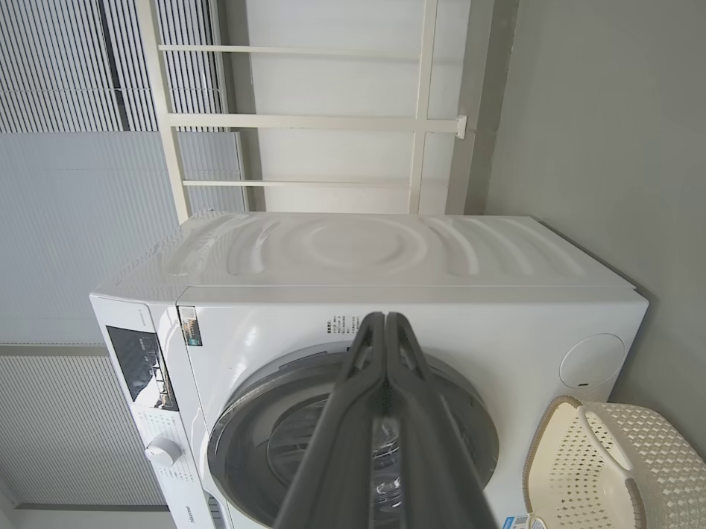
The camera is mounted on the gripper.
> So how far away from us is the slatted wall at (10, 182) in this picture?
Around 1313 mm.
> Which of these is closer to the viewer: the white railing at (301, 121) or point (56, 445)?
The white railing at (301, 121).
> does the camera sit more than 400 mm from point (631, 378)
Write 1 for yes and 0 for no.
1
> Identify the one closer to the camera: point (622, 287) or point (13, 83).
Point (622, 287).
